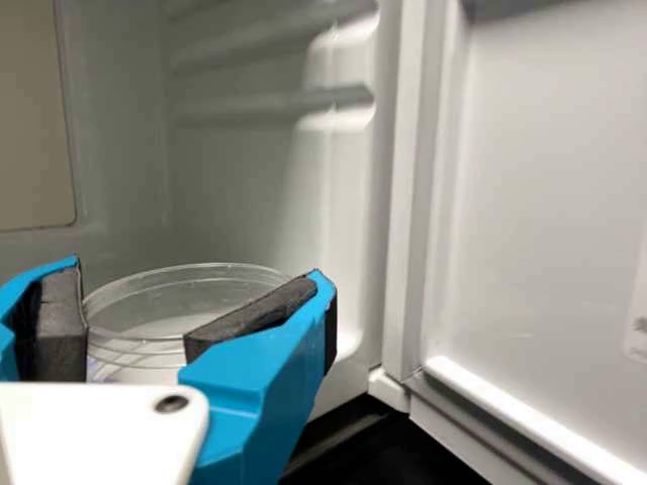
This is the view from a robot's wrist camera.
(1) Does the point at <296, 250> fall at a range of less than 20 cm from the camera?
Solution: No.
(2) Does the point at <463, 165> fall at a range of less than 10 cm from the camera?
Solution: No.
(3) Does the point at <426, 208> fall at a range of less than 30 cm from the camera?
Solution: Yes.
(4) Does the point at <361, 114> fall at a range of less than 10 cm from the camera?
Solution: No.
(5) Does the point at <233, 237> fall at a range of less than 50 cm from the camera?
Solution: Yes.
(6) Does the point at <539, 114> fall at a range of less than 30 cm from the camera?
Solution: Yes.
